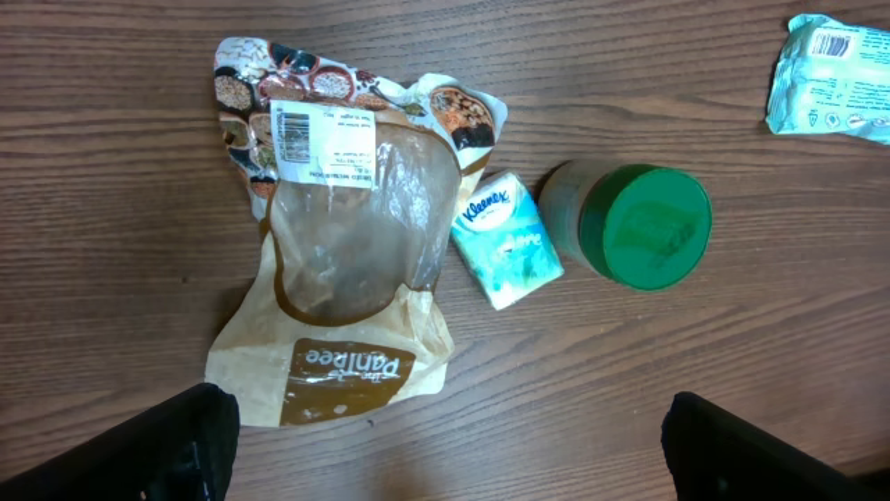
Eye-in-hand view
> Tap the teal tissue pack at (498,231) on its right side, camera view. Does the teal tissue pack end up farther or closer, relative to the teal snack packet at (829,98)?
farther
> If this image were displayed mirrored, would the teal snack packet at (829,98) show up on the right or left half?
left
